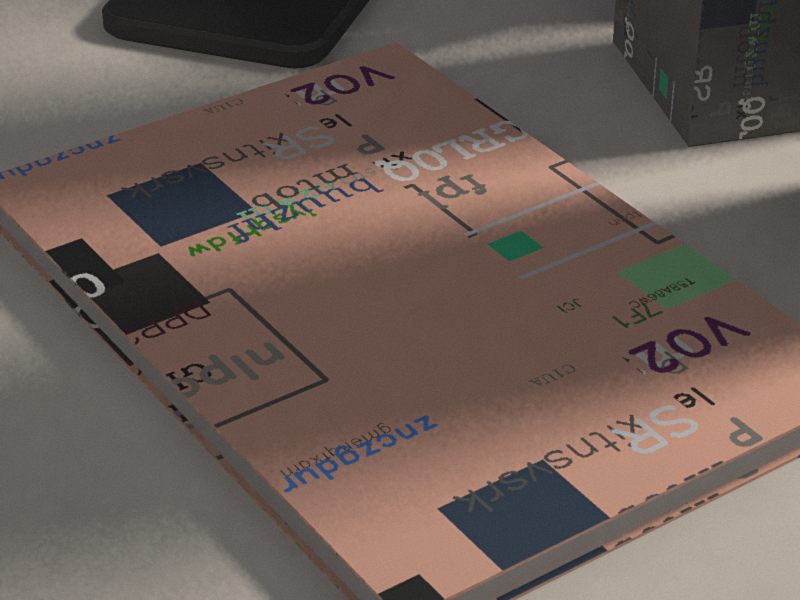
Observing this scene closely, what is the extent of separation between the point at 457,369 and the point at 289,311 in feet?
0.159

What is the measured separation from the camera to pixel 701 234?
56.5 cm

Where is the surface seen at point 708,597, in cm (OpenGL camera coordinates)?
(6.8, -6.6, -44.8)

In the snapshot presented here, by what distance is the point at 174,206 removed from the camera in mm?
556

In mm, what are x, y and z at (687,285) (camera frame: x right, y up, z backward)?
(75, 4, -526)

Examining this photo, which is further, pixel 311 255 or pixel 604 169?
pixel 604 169

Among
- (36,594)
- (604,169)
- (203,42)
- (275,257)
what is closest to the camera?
(36,594)

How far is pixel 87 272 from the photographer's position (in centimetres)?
53.1

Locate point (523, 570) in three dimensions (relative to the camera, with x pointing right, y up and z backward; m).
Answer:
(0.027, -0.060, -0.447)

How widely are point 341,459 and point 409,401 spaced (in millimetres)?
27

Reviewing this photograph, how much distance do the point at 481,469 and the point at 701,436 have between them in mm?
53

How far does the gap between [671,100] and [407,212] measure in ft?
0.339

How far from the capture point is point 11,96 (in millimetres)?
627

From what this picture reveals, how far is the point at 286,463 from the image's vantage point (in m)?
0.468

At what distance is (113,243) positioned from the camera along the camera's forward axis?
542mm

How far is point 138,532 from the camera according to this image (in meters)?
0.465

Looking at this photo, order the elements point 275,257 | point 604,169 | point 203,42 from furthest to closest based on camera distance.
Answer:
1. point 203,42
2. point 604,169
3. point 275,257

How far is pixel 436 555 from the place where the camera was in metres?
0.443

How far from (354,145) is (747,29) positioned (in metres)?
0.118

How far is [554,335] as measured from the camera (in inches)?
20.02

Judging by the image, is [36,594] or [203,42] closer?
[36,594]

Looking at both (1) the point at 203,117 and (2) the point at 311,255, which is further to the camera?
(1) the point at 203,117

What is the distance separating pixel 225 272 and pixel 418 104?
0.101 meters
